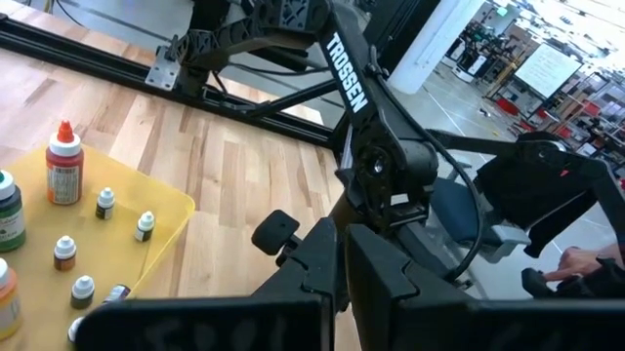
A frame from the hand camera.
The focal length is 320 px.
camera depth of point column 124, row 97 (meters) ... 0.590
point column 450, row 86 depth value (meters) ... 5.321
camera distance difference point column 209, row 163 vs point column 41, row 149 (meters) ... 0.201
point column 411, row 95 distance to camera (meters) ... 4.310
